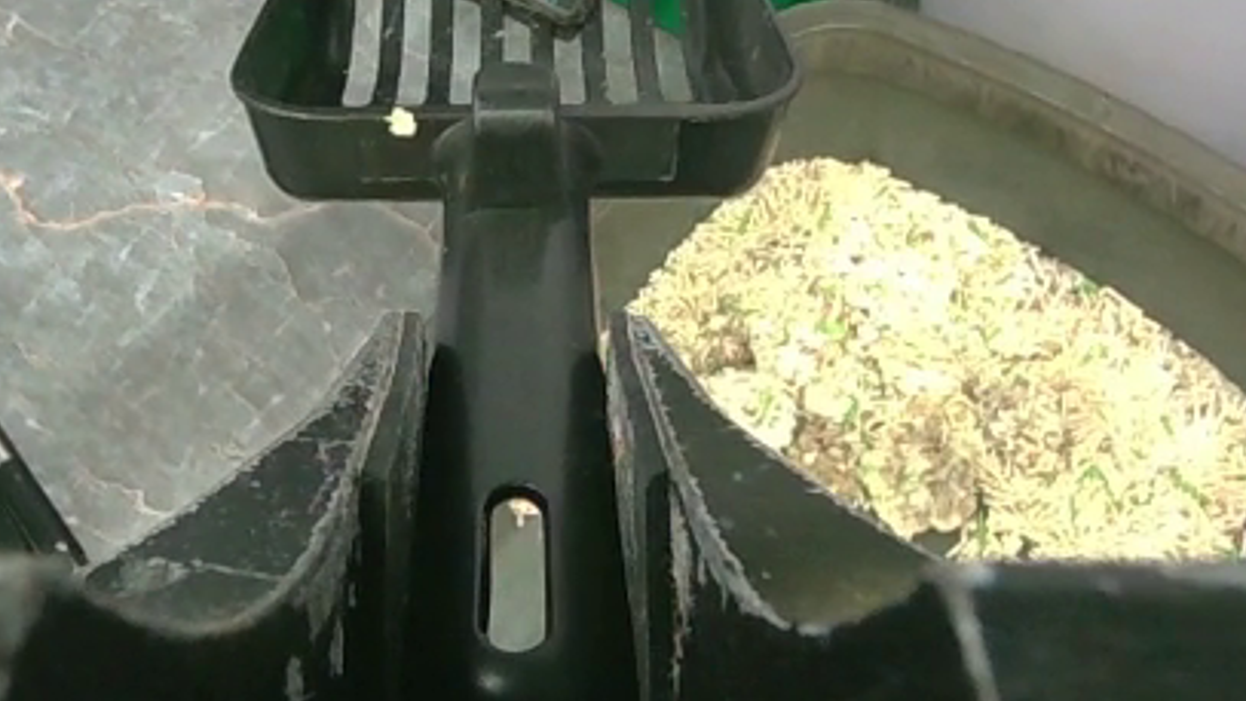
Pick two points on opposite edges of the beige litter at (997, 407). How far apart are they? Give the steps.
Real size ≈ 21.5 cm
Endpoints: (694, 236), (1243, 546)
Size in the image = sqrt((1243 - 694)^2 + (546 - 236)^2) = 630 px
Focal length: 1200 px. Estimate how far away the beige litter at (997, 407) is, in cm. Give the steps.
Distance from the camera = focal length * real size / size in the image = 1200 * 21.5 / 630 = 41.0 cm
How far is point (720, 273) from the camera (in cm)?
46.9
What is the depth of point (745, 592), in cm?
6.9
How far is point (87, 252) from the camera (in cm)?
53.3
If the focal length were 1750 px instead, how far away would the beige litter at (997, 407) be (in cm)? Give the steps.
Distance from the camera = focal length * real size / size in the image = 1750 * 21.5 / 630 = 59.7 cm
